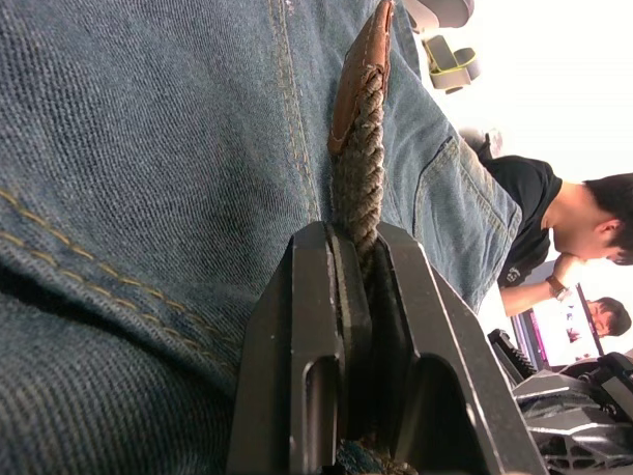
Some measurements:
- lens-to-surface at (620,398) distance: 17.1 cm
- lens-to-surface at (288,53) distance: 15.7 cm
- the surface at (382,251) range from camera: 7.3 cm
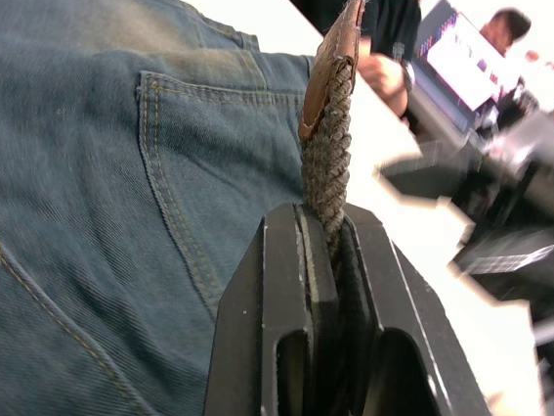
- lens-to-surface at (304,279) distance: 6.4 cm
- lens-to-surface at (269,237) distance: 7.1 cm
- the surface at (460,388) range from camera: 5.3 cm
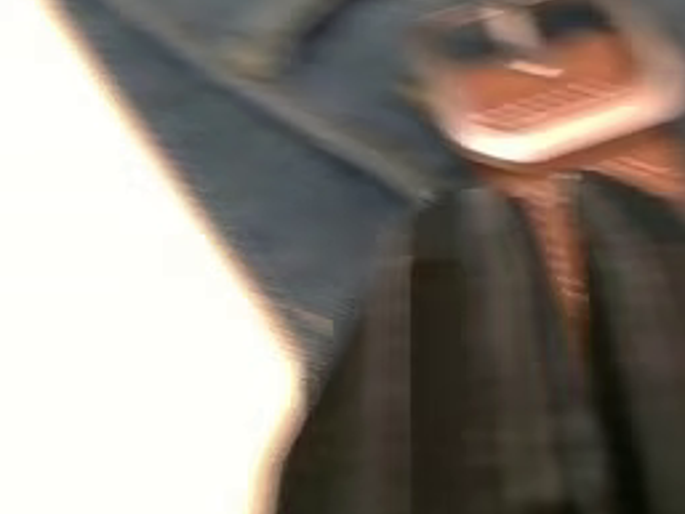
- lens-to-surface at (627,278) distance: 7.0 cm
- lens-to-surface at (475,352) distance: 6.6 cm
- the surface at (678,416) range from camera: 6.1 cm
